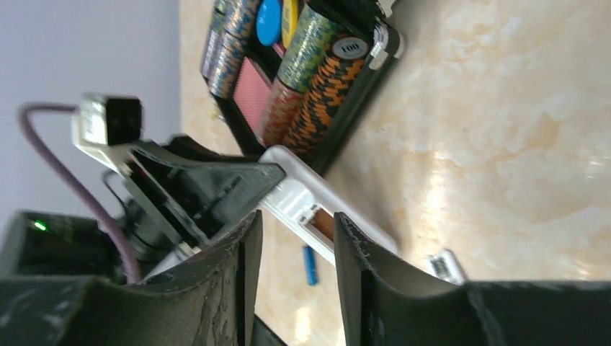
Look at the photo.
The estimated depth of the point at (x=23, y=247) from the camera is 9 in.
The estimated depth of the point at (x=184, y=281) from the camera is 3 in.
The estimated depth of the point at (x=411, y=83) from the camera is 9 in.
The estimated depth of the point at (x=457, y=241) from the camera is 8 in.
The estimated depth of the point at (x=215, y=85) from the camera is 17 in.
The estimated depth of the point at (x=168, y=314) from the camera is 2 in.
